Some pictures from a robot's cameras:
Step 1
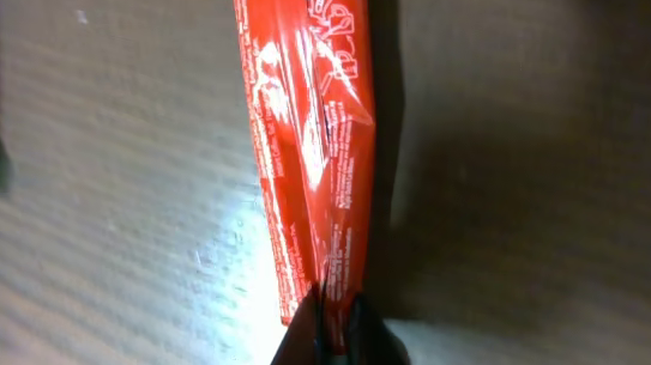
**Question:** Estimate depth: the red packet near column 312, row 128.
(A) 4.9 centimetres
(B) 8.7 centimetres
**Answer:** B

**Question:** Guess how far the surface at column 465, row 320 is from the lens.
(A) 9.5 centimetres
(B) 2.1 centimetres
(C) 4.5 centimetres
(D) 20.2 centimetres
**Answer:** A

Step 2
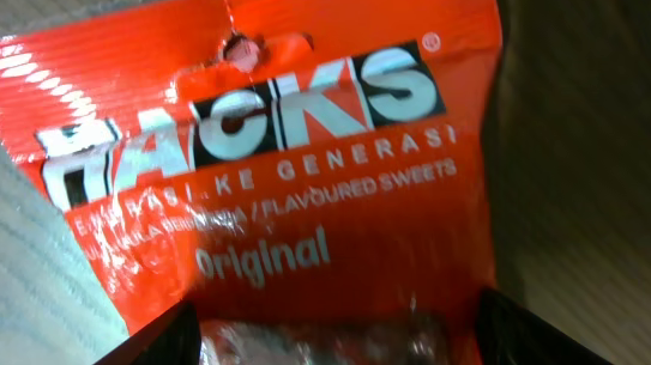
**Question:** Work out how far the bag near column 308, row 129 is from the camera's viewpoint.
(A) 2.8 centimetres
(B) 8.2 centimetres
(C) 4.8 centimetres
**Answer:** B

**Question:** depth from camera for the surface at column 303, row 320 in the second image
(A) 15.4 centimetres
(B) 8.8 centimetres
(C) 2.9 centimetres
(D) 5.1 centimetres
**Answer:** B

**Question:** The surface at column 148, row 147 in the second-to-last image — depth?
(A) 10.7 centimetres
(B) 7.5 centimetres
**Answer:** A

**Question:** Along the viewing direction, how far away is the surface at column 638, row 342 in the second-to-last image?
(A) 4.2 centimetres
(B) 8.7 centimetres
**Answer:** B

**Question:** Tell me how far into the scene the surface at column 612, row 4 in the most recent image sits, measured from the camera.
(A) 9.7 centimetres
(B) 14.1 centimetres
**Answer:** A

